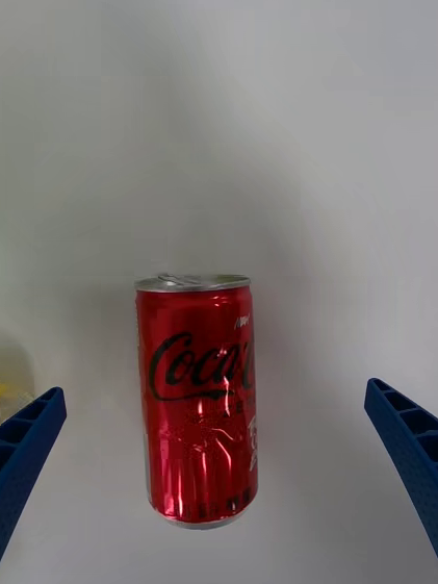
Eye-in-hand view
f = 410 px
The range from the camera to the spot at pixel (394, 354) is 21.5cm.
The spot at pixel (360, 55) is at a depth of 19.7cm.
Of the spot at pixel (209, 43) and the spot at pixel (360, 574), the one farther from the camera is the spot at pixel (360, 574).
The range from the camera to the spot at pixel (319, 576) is 23.1cm.
